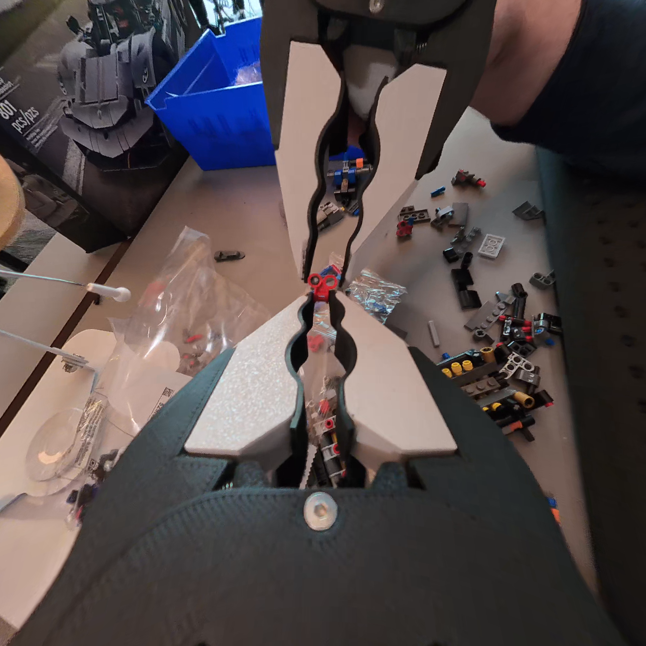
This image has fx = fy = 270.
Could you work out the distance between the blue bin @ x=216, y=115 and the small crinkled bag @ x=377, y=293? Just about 31.1 cm.
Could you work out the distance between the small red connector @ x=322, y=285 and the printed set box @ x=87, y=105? Just about 41.3 cm.
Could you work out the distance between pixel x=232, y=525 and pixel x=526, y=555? Just about 5.1 cm.
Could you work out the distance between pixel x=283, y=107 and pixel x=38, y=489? Just about 35.4 cm.
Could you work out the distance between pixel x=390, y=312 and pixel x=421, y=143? Just about 15.0 cm.
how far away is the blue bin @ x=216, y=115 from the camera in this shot 34.3 cm.
